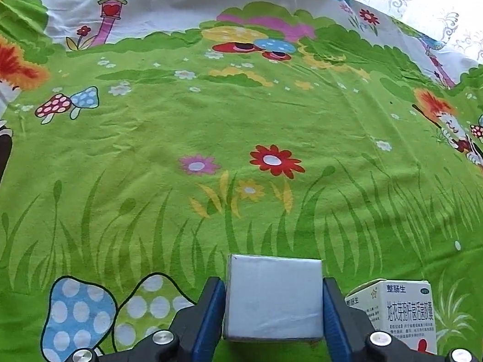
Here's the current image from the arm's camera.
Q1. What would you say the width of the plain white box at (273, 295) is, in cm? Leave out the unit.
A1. 3.8

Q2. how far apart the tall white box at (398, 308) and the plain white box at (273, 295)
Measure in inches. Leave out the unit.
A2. 2.9

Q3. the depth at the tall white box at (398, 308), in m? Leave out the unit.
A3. 0.134

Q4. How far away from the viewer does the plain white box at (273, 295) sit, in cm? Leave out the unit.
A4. 10.7

